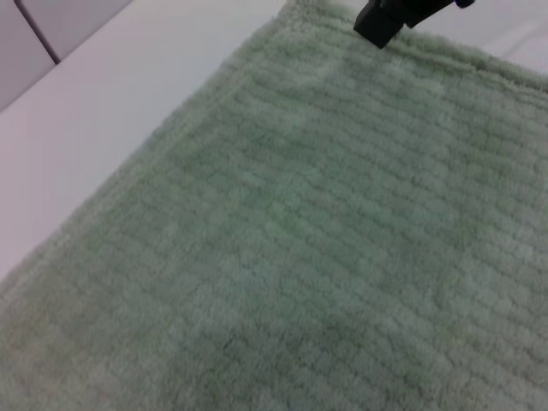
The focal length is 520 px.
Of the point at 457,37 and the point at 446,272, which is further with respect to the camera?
the point at 457,37

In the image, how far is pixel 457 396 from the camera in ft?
0.67

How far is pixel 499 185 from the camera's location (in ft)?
0.82

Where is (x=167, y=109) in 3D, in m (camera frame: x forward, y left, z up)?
(0.315, 0.061, 0.060)

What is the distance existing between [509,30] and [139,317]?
0.842ft

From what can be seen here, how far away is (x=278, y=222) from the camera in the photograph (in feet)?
0.84

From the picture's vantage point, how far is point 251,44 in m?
0.33

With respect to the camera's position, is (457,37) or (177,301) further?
(457,37)

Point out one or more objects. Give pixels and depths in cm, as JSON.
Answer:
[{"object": "ribbed cloth", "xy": [325, 230], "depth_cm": 25.0}]

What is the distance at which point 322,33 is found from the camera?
319 millimetres

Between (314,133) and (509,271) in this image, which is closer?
(509,271)

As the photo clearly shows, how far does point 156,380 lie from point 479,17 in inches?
10.58

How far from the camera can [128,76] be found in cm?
33.7

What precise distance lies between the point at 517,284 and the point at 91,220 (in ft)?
0.68

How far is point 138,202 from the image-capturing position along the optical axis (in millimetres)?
277

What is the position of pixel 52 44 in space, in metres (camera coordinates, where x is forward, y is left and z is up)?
(0.351, 0.143, 0.109)

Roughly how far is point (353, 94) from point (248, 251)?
10.9cm

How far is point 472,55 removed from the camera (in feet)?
0.95
